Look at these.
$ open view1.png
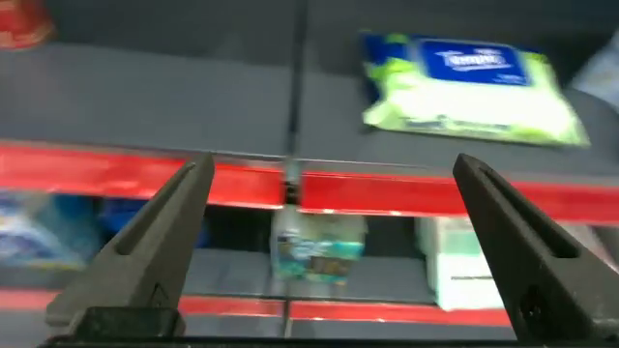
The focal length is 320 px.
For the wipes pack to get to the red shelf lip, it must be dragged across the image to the left.
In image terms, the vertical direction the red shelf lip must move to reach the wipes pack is up.
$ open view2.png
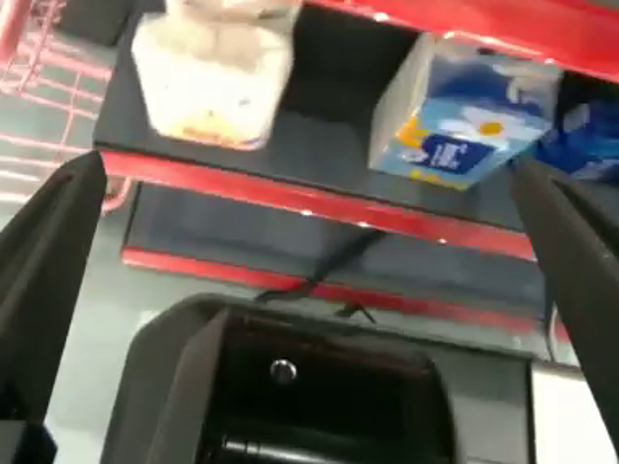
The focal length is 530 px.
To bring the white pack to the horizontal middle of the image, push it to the right.
